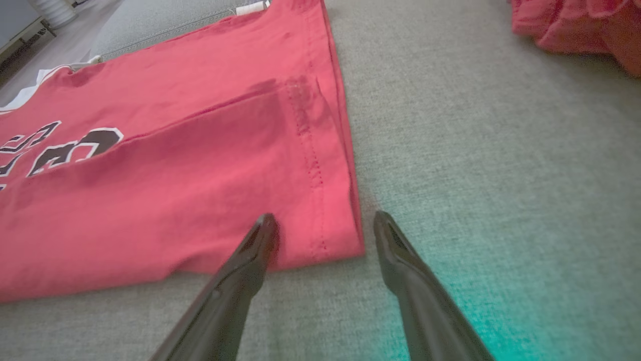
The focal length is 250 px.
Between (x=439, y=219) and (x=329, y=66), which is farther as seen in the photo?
(x=329, y=66)

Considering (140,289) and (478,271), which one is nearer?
(478,271)

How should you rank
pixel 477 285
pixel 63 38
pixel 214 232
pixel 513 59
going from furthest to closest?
pixel 63 38 > pixel 513 59 > pixel 214 232 > pixel 477 285

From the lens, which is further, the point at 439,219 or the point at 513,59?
the point at 513,59

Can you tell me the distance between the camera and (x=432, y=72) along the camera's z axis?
0.14 m

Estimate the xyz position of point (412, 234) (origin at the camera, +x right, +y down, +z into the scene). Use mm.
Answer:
(35, 13, 94)

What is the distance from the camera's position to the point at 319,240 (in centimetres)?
9.2

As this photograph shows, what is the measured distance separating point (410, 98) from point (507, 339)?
11.1 centimetres

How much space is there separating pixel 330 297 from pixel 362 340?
17 mm

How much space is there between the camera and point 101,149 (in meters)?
0.15

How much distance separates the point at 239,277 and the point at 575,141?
144mm

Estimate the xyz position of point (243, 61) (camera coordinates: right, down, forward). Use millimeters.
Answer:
(-56, -100, 177)

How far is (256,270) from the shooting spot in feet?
0.27

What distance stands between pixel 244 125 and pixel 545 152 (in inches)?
5.16

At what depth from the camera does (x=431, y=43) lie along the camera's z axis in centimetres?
15.0

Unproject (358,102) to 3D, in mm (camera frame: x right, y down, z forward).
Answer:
(20, -53, 132)

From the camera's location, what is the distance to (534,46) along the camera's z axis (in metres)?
0.13

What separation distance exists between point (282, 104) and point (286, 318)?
0.09 m

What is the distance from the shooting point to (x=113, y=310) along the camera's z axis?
101mm

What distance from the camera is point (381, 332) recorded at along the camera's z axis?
8.1cm

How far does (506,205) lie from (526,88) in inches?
2.75

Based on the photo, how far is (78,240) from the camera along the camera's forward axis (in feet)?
0.36

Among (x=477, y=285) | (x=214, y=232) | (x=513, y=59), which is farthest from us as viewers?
(x=513, y=59)
